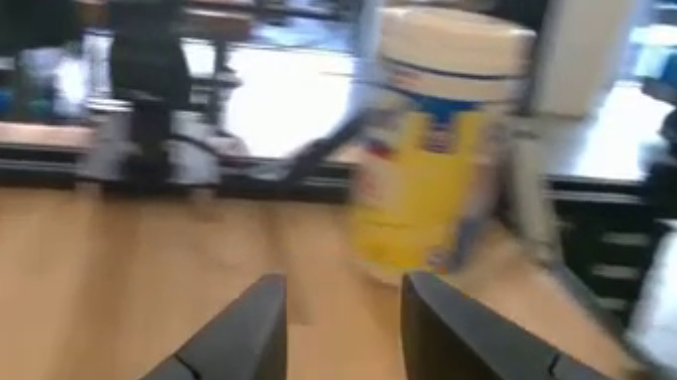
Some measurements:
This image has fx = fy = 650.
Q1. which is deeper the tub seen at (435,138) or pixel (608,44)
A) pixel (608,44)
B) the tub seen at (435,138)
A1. A

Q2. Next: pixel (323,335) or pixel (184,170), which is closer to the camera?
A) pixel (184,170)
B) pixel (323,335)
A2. B

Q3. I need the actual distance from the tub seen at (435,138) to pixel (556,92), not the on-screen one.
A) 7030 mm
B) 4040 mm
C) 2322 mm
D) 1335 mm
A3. B

